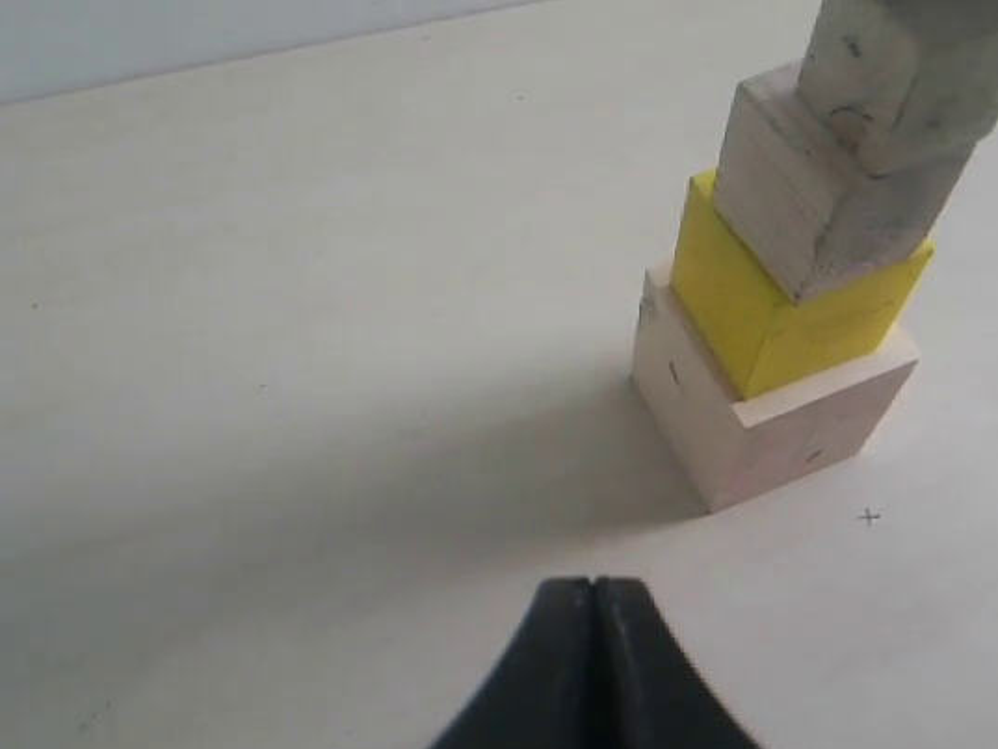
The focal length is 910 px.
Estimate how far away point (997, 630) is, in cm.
37.5
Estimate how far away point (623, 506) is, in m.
0.397
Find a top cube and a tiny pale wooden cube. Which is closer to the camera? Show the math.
Top cube: pixel (911, 77), depth ≈ 22.4 cm
Tiny pale wooden cube: pixel (740, 448), depth ≈ 34.4 cm
Depths: 22.4 < 34.4
Answer: top cube
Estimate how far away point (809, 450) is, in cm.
38.1
